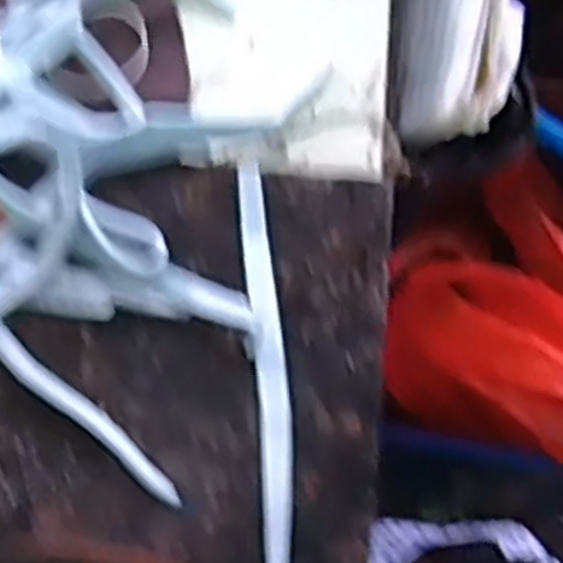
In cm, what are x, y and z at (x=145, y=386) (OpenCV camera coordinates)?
(-5.6, 4.3, 37.5)

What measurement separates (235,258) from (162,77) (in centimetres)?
11.7

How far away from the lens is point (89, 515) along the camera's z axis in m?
0.36

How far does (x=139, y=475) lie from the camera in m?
0.36

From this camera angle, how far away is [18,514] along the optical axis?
35.4 cm

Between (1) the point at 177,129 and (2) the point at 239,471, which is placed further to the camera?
(1) the point at 177,129

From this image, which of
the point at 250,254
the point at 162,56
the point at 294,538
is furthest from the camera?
the point at 162,56

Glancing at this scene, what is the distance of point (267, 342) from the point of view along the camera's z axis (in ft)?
1.24

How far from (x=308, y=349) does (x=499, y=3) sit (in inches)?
9.01

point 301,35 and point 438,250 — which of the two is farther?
point 438,250

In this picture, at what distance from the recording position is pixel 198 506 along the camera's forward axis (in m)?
0.36

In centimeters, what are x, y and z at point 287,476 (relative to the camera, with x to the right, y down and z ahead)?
(0.2, 7.7, 36.2)

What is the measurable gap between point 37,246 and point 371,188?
149 millimetres

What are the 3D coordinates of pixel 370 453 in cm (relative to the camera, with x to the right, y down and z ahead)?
(3.6, 6.9, 37.2)

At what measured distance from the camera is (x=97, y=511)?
35.7 centimetres

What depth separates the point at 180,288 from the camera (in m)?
0.39

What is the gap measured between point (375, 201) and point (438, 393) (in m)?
0.33

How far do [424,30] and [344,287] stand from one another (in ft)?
0.62

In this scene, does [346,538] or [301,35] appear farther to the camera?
[301,35]

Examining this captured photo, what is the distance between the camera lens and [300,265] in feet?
1.31

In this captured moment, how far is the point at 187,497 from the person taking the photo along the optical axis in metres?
0.36

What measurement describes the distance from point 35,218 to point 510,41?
0.879 feet

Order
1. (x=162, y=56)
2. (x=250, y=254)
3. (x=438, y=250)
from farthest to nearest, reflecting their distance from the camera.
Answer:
(x=438, y=250) > (x=162, y=56) > (x=250, y=254)
